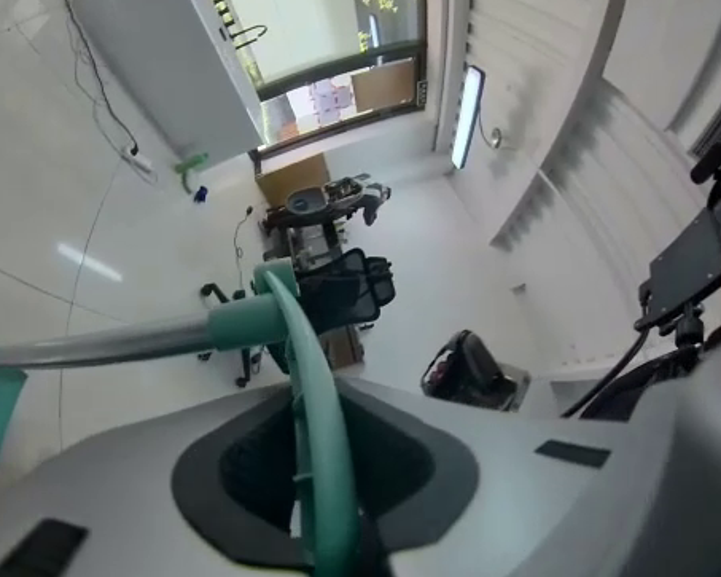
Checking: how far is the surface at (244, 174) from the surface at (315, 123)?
approx. 2.08 meters
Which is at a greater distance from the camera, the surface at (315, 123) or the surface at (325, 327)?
the surface at (315, 123)
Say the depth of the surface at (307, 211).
approx. 4.06 meters
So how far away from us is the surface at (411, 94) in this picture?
approx. 4.62 meters
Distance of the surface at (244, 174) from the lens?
approx. 4.05 meters
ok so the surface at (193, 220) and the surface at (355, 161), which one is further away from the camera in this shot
the surface at (355, 161)
